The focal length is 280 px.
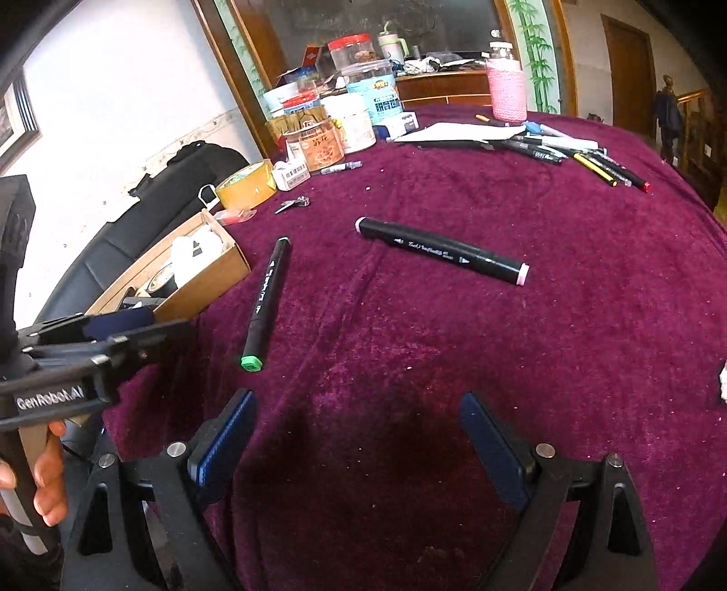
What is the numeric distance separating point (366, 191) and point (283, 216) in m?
0.113

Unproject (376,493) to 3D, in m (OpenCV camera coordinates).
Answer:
(0.008, 0.087, 0.114)

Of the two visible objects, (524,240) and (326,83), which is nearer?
(524,240)

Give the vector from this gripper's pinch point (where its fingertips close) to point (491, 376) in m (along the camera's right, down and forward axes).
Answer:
(0.071, -0.002, 0.008)

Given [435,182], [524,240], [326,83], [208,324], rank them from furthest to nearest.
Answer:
[326,83] → [435,182] → [208,324] → [524,240]

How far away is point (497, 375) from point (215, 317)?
23.6 centimetres

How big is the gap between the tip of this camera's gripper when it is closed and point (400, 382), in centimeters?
3.1

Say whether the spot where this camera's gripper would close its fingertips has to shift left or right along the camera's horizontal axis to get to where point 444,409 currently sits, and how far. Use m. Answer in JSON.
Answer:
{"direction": "right", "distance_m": 0.043}

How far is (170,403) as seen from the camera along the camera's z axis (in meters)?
0.183

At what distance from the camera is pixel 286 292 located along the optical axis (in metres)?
0.233

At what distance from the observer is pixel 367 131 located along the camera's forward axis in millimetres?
421

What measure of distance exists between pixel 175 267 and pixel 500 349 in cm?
33.1

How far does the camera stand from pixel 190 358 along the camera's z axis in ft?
0.691

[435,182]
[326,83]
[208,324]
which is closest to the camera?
[208,324]

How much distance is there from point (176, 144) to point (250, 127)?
1.593ft

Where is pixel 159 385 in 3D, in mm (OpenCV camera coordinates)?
(-181, 66, 200)

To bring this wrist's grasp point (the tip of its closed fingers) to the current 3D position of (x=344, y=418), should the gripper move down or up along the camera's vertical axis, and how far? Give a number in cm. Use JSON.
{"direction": "down", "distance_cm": 2.1}

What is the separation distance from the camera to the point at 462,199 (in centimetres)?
25.4

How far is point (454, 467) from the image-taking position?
0.113 meters

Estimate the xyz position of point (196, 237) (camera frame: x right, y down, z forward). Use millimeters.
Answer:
(-245, -114, 361)

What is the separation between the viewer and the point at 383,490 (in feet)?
0.376

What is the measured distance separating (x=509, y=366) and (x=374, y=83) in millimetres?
539

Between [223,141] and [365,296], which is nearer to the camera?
[365,296]

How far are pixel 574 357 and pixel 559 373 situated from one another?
15mm

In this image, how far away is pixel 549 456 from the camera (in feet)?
0.203

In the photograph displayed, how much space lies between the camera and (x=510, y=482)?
63mm

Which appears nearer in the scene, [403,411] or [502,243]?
[403,411]
